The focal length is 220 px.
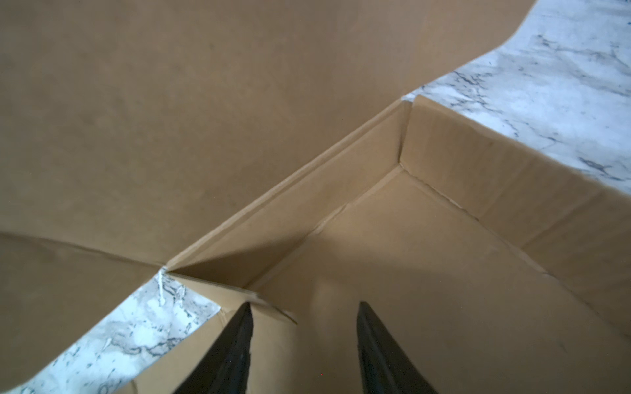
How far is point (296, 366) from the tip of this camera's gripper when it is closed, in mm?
42

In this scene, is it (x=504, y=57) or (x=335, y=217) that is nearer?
(x=335, y=217)

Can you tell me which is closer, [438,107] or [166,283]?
[438,107]

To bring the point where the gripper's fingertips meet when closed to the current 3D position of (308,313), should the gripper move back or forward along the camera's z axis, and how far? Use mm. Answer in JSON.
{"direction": "forward", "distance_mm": 32}

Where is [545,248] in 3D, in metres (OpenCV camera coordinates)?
(0.127, 0.029, 0.118)

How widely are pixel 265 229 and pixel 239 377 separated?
0.182ft

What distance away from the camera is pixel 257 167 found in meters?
0.080

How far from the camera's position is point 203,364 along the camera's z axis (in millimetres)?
63

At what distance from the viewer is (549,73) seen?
0.187 metres

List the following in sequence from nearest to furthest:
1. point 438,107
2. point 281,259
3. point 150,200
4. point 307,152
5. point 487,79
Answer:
point 150,200 → point 307,152 → point 438,107 → point 281,259 → point 487,79

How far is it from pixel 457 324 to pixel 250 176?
131 millimetres

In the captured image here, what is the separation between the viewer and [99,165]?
0.049 m

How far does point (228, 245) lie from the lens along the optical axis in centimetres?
10.2

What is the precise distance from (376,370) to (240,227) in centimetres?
7.1

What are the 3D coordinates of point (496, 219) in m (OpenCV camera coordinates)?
(0.111, 0.016, 0.129)

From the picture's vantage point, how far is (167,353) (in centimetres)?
12.5

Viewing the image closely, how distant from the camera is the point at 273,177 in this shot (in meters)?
0.090

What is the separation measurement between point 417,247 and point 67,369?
0.216 metres

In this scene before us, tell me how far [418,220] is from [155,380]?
0.176m

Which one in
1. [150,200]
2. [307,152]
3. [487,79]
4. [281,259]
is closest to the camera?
[150,200]

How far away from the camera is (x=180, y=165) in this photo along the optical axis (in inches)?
2.39

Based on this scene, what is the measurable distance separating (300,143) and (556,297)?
0.159 m

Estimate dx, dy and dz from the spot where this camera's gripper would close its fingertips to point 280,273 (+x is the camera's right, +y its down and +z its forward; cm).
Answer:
(-1.7, -0.4, 4.1)

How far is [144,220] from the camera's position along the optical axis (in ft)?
0.217

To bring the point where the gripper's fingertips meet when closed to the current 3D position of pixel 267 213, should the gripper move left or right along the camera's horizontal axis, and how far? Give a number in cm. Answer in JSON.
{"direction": "left", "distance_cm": 2.0}

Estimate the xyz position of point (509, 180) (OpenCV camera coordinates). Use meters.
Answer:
(0.102, -0.005, 0.111)
